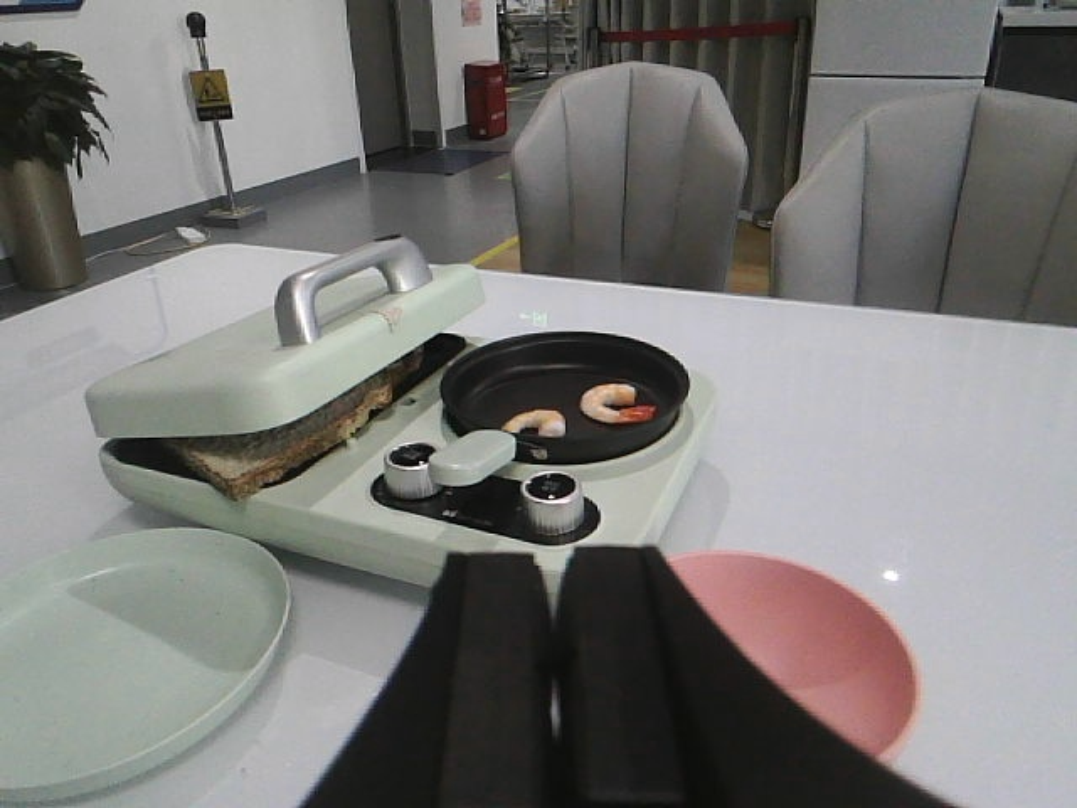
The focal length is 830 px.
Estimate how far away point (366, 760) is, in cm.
7.2
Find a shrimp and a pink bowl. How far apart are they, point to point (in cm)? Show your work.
Shrimp: at (547, 421), depth ~ 51.7 cm
Pink bowl: at (813, 635), depth ~ 39.5 cm
Difference in the image plane ~ 15.7 cm
Depth difference = 51.7 - 39.5 = 12.2 cm
Distance = sqrt(difference in the image plane**2 + depth difference**2) = sqrt(15.7**2 + 12.2**2) = 19.9 cm
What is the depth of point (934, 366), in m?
0.73
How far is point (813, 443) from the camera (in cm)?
61.6
